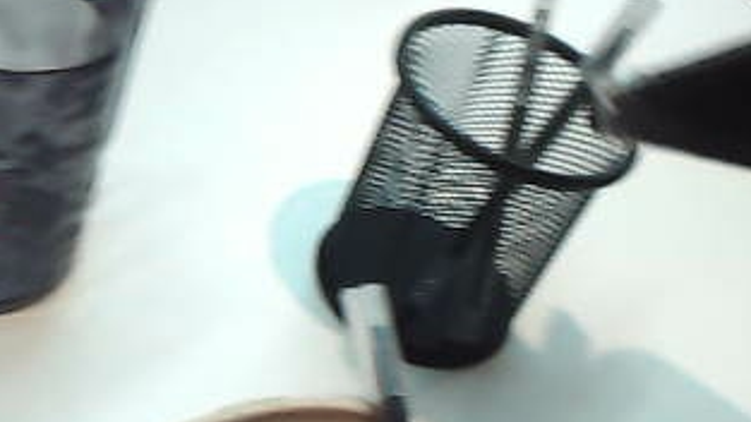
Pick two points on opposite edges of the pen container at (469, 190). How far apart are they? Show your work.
Physical size ≈ 7.4 cm
Edges: (380, 127), (555, 249)
Size in pixels = √((555 − 380)² + (249 − 127)²) = 213 px
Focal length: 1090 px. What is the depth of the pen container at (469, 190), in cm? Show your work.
Distance = focal length × physical size / size in pixels = 1090 × 7.4 / 213 = 37.9 cm
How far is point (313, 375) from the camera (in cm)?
38.1
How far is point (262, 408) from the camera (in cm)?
29.9
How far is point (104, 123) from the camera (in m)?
0.325
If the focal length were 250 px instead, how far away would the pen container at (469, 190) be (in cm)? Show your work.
Distance = focal length × physical size / size in pixels = 250 × 7.4 / 213 = 8.7 cm
